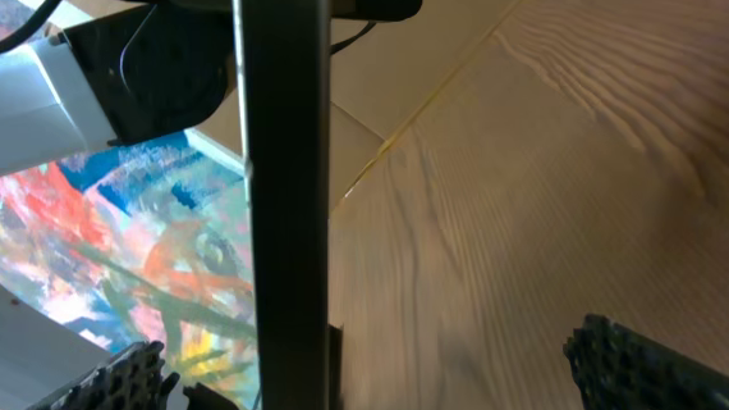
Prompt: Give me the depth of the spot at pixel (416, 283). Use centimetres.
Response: The spot at pixel (416, 283) sits about 46.4 cm away.

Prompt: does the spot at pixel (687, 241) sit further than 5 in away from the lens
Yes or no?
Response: yes

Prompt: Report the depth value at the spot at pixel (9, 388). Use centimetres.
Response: Looks like 25.6 cm.

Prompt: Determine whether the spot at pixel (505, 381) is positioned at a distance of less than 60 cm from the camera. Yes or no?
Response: yes

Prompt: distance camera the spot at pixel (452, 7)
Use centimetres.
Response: Its depth is about 66.7 cm.

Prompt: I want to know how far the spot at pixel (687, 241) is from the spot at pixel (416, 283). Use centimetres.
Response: About 26.2 cm, straight-line.

